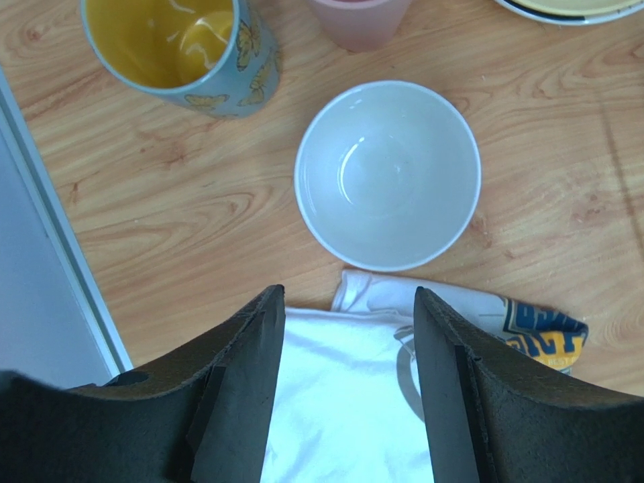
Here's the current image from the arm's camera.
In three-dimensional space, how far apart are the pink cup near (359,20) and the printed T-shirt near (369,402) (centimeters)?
Around 27.0 centimeters, point to point.
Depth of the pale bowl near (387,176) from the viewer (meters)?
About 0.325 meters from the camera.
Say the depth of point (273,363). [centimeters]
12.8 centimeters.
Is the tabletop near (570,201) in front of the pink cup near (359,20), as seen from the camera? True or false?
False.
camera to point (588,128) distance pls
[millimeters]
The depth is 321 millimeters.
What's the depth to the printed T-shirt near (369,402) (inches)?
Its depth is about 13.4 inches.
